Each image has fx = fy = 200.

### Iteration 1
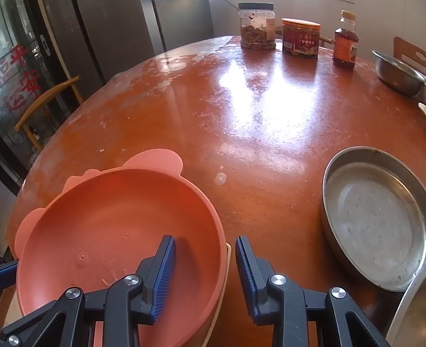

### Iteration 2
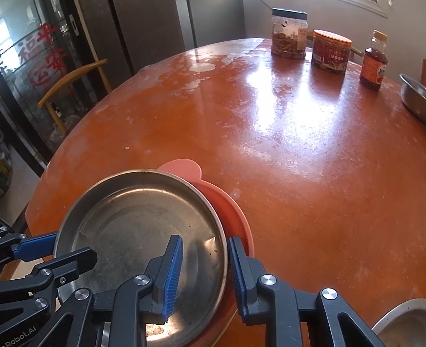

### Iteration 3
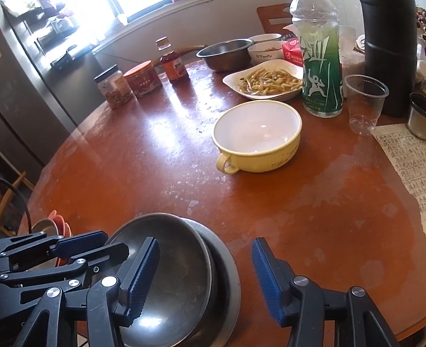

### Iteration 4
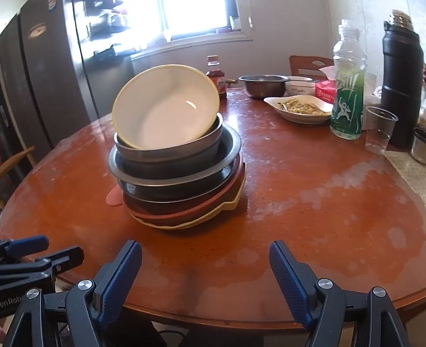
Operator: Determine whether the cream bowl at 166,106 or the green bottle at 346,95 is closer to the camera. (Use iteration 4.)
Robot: The cream bowl.
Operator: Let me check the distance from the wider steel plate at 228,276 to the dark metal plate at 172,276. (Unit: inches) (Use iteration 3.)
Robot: 1.9 inches.
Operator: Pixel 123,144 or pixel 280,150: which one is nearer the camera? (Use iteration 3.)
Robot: Pixel 280,150.
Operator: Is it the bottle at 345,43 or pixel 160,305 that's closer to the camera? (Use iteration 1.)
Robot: Pixel 160,305.
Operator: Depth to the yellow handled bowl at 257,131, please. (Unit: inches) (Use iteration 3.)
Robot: 10.9 inches.
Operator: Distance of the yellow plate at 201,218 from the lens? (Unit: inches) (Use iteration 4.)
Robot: 7.0 inches.
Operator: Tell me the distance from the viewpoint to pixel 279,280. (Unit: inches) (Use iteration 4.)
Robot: 3.6 inches.
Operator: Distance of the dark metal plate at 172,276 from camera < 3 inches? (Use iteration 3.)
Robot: No.
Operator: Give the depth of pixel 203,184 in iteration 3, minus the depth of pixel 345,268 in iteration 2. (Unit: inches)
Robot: 5.1 inches.
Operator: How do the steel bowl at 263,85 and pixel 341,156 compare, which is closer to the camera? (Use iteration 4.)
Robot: Pixel 341,156.
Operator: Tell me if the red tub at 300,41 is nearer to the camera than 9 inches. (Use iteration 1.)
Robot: No.
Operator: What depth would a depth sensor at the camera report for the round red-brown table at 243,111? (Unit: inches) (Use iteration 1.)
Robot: 9.9 inches.
